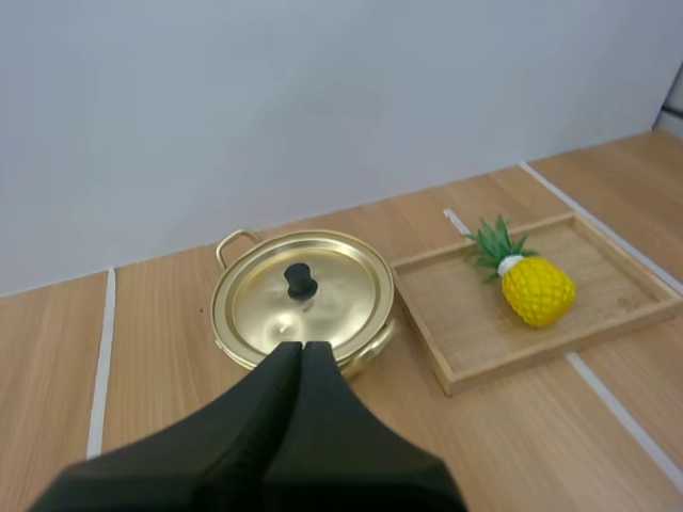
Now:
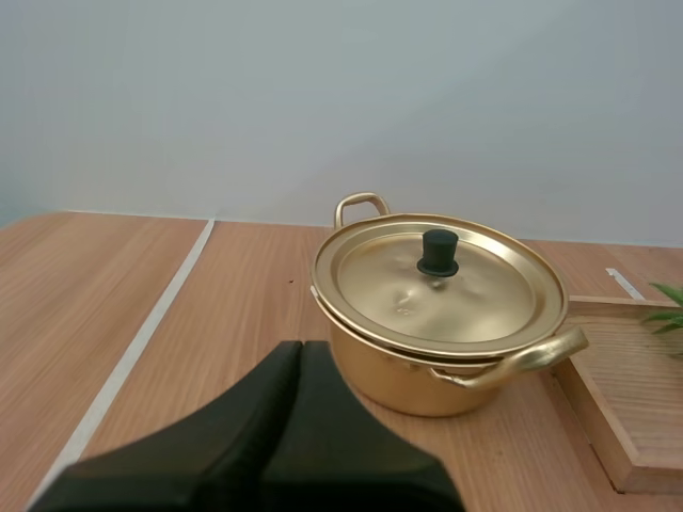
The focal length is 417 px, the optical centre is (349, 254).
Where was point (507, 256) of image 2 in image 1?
[350, 252]
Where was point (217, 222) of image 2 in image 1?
[117, 269]
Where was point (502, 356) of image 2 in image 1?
[351, 356]
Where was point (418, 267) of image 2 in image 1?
[289, 294]
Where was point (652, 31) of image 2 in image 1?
[425, 24]
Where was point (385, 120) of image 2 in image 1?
[233, 147]
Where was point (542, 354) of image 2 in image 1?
[372, 352]
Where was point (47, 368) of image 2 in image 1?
[32, 462]
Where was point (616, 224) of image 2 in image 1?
[446, 167]
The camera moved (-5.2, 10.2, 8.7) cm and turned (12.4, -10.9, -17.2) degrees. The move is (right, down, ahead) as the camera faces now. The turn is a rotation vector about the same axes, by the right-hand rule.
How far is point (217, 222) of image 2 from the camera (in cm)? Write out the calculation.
In image 1: (117, 269)
Lens distortion: small
Without the rotation = (117, 269) rotated by (-12.4, 10.9, 17.2) degrees = (201, 301)
Disparity in y = 301 - 222 = 79 px
Pixels from centre = 301 - 254 = 47 px
Depth = (focal length * move down - pixels from centre * move ahead) / disparity = (417 * 10.2 - 47 * 8.7) / 79 = (4253.4 - 408.9) / 79 = 3844.5 / 79 = 48.7 cm
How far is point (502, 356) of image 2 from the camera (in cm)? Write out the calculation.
In image 1: (351, 356)
Lens distortion: small
Without the rotation = (351, 356) rotated by (-12.4, 10.9, 17.2) degrees = (386, 468)
Disparity in x = 386 - 502 = -116 px
Pixels from centre = 386 - 349 = 37 px
Depth = (focal length * move right - pixels from centre * move ahead) / disparity = (417 * (-5.2) - 37 * 8.7) / (-116) = (-2168.4 - 321.9) / (-116) = -2490.3 / (-116) = 21.5 cm
